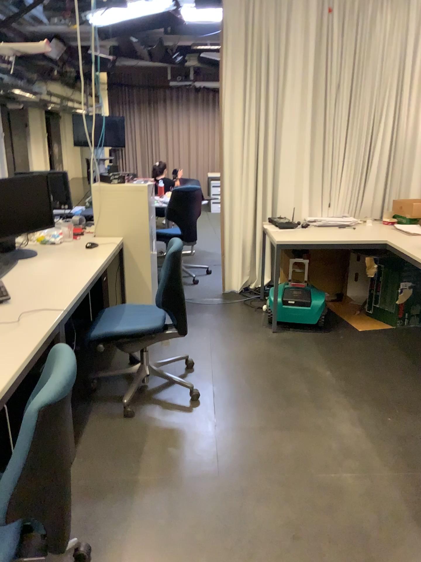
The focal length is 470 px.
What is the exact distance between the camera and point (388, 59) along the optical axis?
13.0 ft

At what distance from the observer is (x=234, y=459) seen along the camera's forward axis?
7.24 feet

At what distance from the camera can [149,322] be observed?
2.64 meters

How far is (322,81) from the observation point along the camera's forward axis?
13.2ft

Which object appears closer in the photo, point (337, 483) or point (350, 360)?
point (337, 483)

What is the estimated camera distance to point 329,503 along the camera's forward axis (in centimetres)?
194

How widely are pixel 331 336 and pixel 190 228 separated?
185 cm

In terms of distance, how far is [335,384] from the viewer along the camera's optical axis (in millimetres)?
2873

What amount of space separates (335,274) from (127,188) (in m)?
2.13

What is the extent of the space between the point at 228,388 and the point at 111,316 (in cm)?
82

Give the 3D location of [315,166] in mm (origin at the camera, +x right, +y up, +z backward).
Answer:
(944, 1017, -4230)

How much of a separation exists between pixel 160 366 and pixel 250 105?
240cm

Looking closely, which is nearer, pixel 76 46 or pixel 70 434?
pixel 70 434

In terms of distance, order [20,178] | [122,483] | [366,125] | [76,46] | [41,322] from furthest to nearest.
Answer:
[366,125]
[76,46]
[20,178]
[122,483]
[41,322]

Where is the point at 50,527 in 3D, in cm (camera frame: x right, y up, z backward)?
(-44, -68, -129)

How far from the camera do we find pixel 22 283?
2449 millimetres

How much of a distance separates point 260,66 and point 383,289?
7.01 ft

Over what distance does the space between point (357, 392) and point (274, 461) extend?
32.9 inches

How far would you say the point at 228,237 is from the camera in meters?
4.36

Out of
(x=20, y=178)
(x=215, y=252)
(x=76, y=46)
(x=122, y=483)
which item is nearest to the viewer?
(x=122, y=483)

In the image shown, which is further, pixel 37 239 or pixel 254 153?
pixel 254 153

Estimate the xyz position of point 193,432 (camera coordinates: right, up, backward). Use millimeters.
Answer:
(-95, -786, -2402)

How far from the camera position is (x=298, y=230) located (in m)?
3.83
